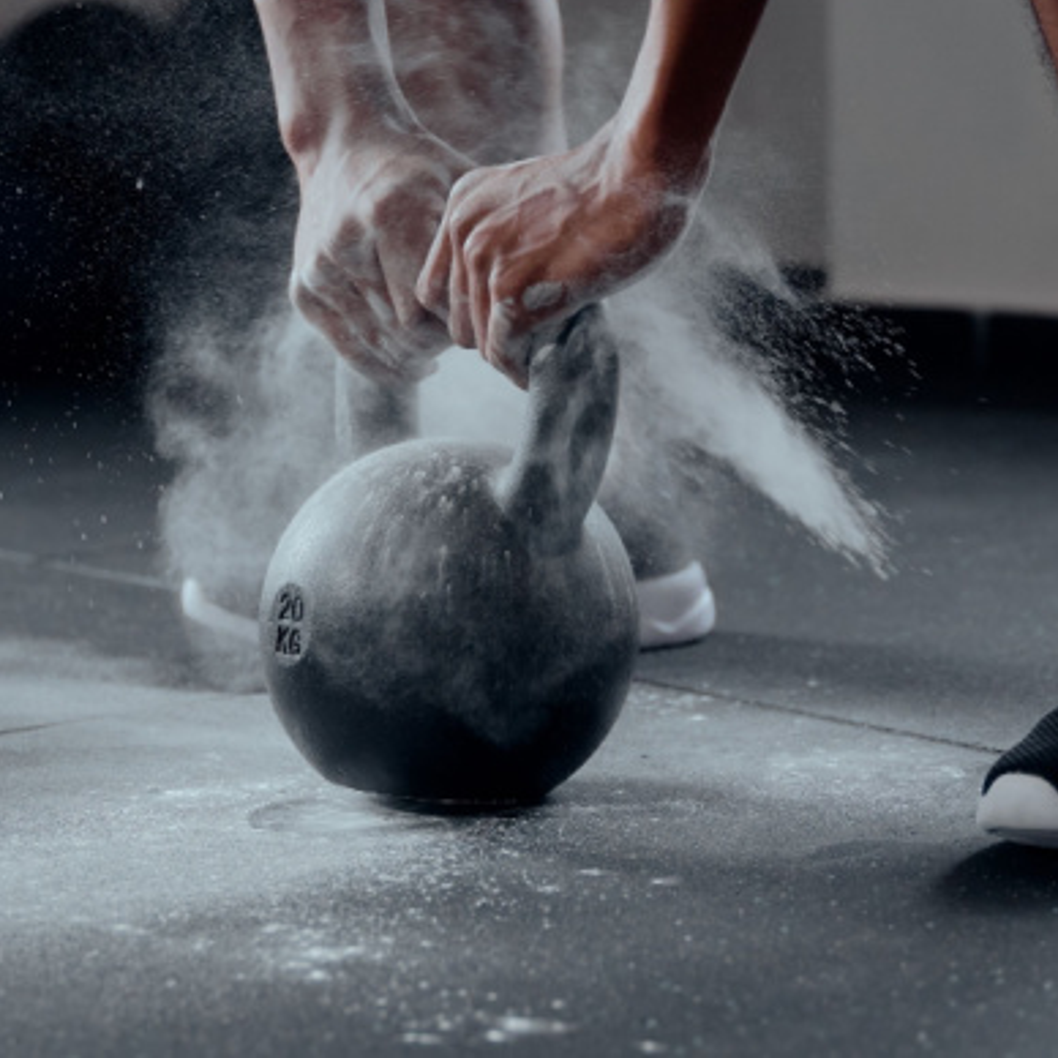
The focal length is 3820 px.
The kettlebell handle seen at (543, 443) lies at roughly 1.93 metres from the camera.
The kettlebell seen at (456, 595) appears at a camera distance of 1.94 metres.
The nearer to the camera, of point (413, 484) and point (462, 39), is point (413, 484).
The z-distance from the camera to point (339, 55) is 2.11 metres.
